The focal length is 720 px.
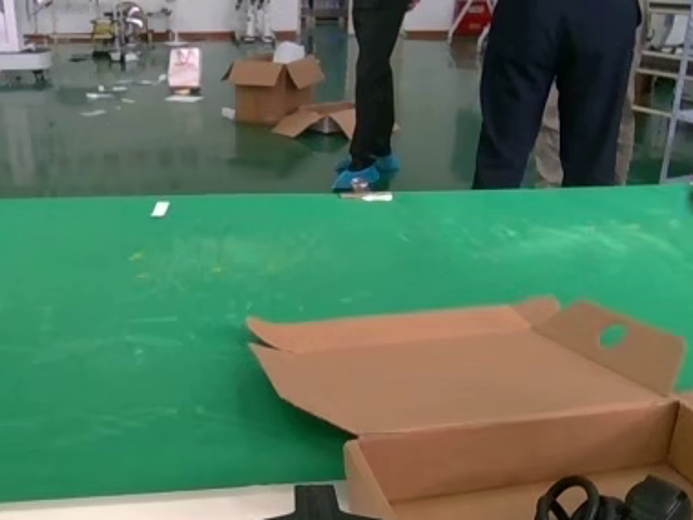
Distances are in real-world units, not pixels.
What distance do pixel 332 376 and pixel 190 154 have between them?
329.2cm

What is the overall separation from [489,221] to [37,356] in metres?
0.590

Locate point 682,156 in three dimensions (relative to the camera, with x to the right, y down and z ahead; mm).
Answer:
(1733, -542, 3918)

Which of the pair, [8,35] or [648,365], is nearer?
[648,365]

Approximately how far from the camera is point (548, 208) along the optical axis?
1000mm

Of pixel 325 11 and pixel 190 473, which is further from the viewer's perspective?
pixel 325 11

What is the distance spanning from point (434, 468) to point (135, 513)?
0.608 feet

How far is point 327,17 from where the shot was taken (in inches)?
257.60

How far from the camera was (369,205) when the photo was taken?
0.985m

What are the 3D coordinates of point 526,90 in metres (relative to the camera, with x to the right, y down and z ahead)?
(0.463, -0.443, 1.921)

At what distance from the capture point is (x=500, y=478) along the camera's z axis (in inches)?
18.22

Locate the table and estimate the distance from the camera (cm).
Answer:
[484,247], 87.0 cm

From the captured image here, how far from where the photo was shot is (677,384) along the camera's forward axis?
0.610 meters

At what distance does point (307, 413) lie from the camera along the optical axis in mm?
531

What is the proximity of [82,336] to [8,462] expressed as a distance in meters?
0.170

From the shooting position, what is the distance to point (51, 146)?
371.9 cm

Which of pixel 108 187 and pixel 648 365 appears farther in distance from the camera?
pixel 108 187

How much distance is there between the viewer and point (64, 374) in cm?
55.7
